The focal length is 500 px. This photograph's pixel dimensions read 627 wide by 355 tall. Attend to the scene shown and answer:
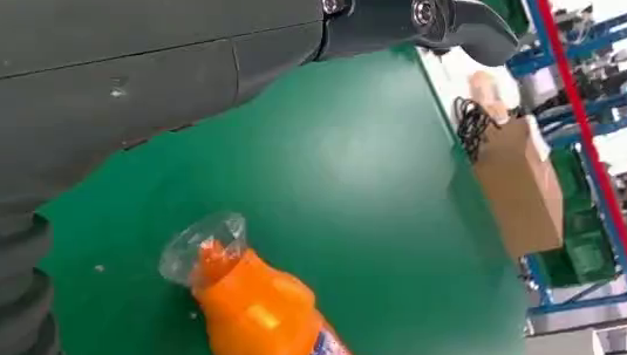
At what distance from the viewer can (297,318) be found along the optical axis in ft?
1.191

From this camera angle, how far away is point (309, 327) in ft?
1.210

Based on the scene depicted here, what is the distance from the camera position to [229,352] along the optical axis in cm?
35.5

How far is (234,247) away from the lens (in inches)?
14.34

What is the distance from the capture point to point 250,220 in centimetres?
44.6

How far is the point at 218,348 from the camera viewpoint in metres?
0.360
